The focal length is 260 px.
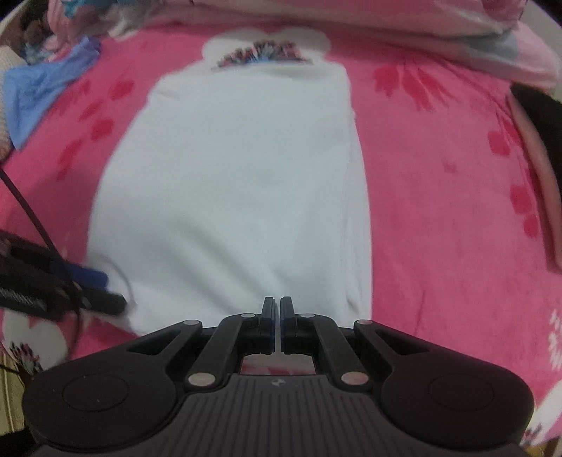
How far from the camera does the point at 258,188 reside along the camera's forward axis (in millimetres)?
183

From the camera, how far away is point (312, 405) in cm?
4.8

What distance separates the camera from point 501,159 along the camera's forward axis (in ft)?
0.776

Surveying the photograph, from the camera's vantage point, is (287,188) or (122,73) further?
(122,73)

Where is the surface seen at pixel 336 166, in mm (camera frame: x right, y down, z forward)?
(41, -64, 198)

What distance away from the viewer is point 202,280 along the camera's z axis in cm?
16.5

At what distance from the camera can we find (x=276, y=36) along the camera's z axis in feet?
0.996

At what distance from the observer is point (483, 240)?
209 millimetres

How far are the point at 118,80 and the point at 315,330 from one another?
48.3 cm

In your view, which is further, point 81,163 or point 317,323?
point 81,163

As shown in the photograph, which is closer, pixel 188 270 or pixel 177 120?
pixel 188 270

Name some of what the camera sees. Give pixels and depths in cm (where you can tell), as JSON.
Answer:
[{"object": "piled pink bedding", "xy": [351, 13]}, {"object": "dark printed motif", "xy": [261, 54], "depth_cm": 29.5}, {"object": "blue cloth", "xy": [42, 91]}]

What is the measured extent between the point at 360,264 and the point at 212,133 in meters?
0.172

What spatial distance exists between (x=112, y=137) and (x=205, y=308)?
11.04 inches

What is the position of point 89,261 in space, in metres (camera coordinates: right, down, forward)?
(-0.187, 0.015, 0.198)

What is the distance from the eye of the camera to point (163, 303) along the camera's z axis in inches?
6.56

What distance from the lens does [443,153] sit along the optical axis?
0.240 meters

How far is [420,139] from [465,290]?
16.8cm
